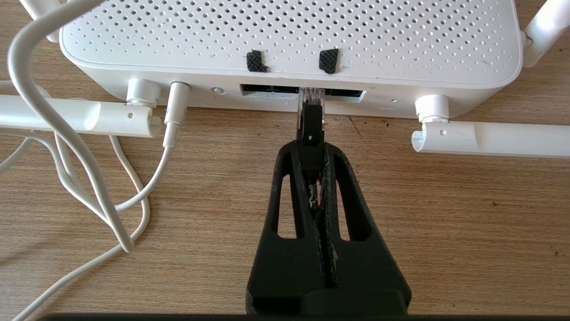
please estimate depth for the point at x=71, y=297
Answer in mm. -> 142 mm
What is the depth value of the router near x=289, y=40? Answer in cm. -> 13.4 cm
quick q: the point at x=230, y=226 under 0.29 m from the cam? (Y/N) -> Y
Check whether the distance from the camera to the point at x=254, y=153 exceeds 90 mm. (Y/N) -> Y
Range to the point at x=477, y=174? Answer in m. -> 0.159 m
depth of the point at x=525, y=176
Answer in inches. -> 6.2 in
